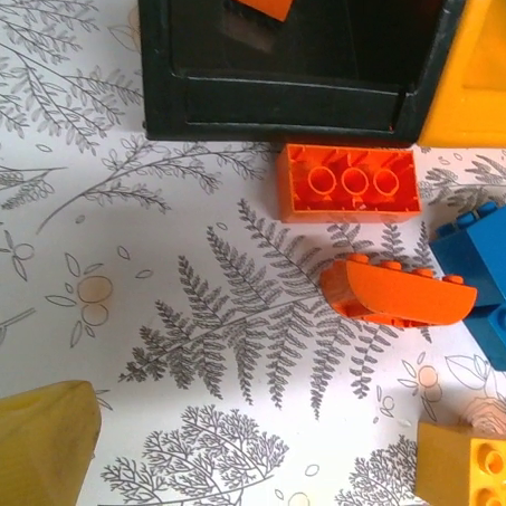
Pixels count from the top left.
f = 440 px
Input: With the gripper at the image centre, which of its sides is less likely to bump the yellow brick at (469,467), right or left?
Output: Left.
Input: For the shortest reach from an image edge to the yellow brick at (469,467), should the arm enter from the left or right edge?
Output: Right.
